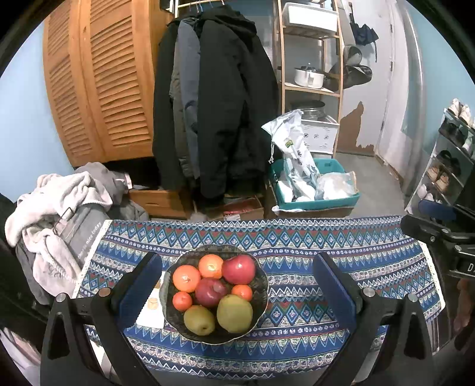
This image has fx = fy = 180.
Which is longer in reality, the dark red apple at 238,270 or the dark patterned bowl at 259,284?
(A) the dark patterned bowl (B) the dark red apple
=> (A) the dark patterned bowl
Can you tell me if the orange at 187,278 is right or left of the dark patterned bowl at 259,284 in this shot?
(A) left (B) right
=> (A) left
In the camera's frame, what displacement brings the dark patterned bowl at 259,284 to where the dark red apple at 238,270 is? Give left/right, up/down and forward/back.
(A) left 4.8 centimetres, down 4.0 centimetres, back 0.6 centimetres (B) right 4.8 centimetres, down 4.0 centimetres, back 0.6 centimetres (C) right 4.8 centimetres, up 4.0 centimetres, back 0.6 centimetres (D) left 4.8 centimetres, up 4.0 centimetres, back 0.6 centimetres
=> (D) left 4.8 centimetres, up 4.0 centimetres, back 0.6 centimetres
